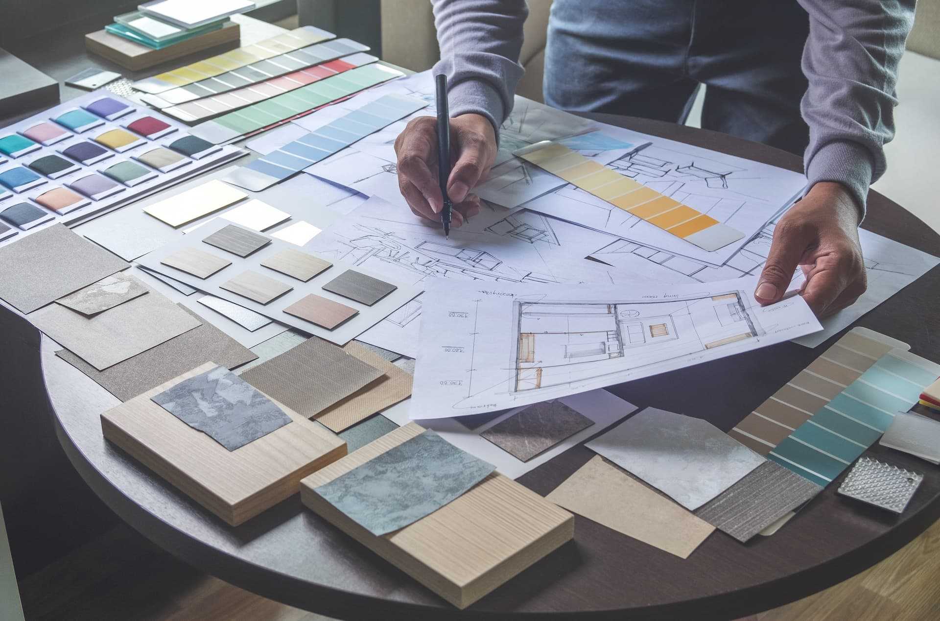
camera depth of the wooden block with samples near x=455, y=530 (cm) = 91
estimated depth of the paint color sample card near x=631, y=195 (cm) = 138
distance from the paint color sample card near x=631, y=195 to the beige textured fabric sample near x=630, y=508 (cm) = 49
